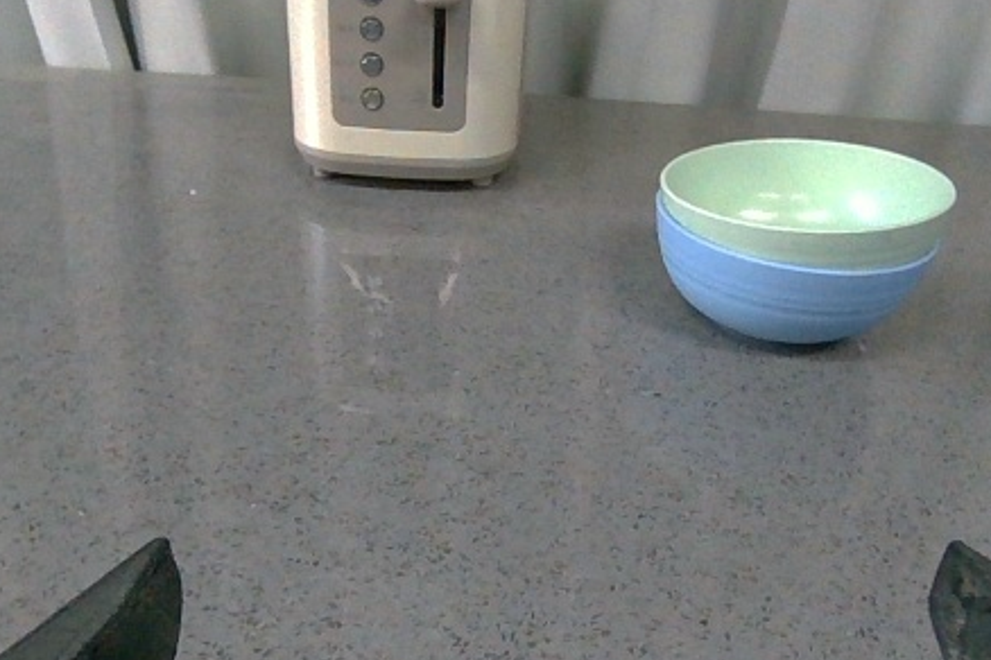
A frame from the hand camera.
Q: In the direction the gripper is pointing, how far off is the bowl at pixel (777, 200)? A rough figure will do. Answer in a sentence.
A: The approach-axis offset between the TCP and the bowl at pixel (777, 200) is 38 cm.
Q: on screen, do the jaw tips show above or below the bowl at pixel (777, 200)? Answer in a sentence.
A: In the image, the jaw tips are below the bowl at pixel (777, 200).
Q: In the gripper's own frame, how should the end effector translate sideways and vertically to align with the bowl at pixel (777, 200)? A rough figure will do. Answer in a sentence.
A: In the end effector's frame, pointing the fingers straight at the bowl at pixel (777, 200) calls for a shift of 16 cm right and 8 cm down.
